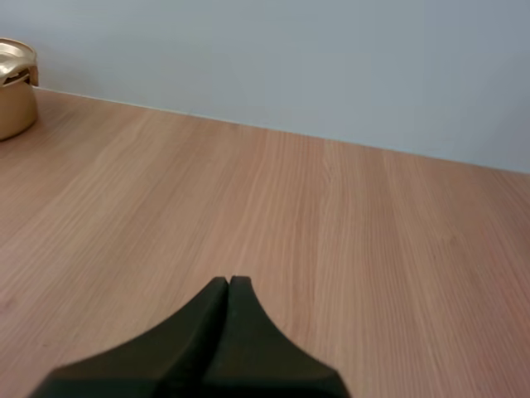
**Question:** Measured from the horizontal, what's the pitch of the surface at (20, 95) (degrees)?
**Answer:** 68

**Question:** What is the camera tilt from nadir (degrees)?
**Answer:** 49

